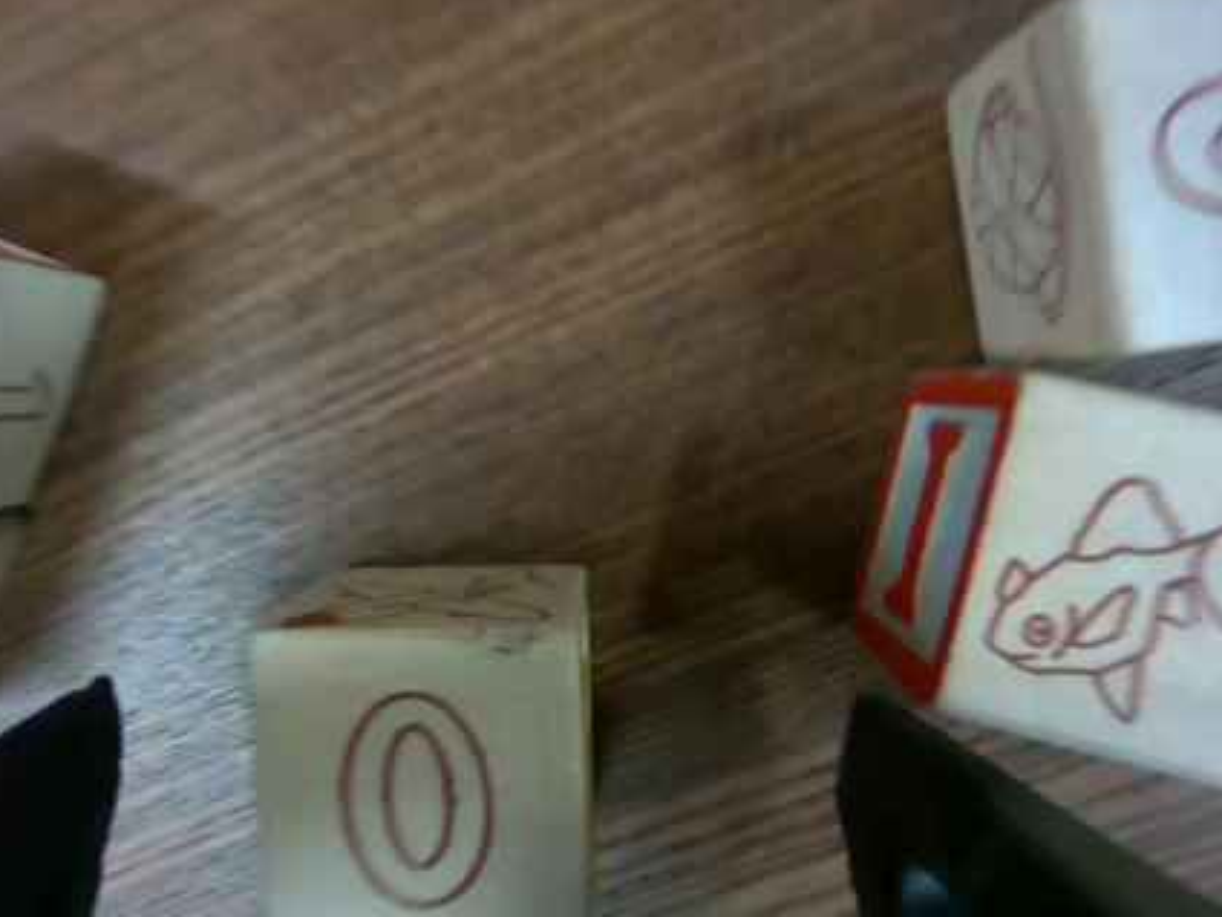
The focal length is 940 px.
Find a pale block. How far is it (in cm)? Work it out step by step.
Location: (419, 661)
Opposite edges: (257, 742), (586, 742)
Span in the image = 586 − 257 = 329 px
Physical span ≈ 2.9 cm
Depth = focal length × physical span / span in the image = 940 × 2.9 / 329 = 8.3 cm
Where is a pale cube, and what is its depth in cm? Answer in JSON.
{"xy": [1183, 122], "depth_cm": 7.5}
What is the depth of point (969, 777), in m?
0.073
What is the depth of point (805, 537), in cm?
10.8
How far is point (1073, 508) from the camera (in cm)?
7.5
